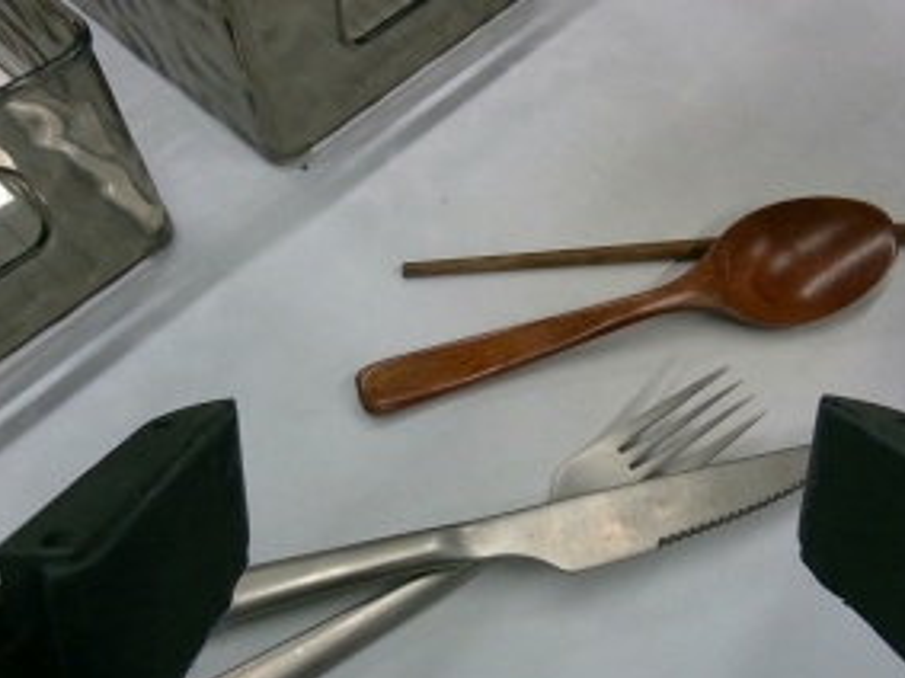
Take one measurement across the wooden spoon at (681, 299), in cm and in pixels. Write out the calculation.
Actual span ≈ 18.2 cm
Edge pixels: (363, 406), (894, 229)
Span in the image = sqrt((894 - 363)^2 + (406 - 229)^2) = 560 px
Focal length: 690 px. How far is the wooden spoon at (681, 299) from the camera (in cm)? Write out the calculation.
Distance = focal length * actual span / span in the image = 690 * 18.2 / 560 = 22.4 cm
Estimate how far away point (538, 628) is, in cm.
18.6
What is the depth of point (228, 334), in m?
0.22
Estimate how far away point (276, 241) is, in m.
0.23
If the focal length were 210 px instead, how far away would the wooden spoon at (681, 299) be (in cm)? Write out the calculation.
Distance = focal length * actual span / span in the image = 210 * 18.2 / 560 = 6.8 cm
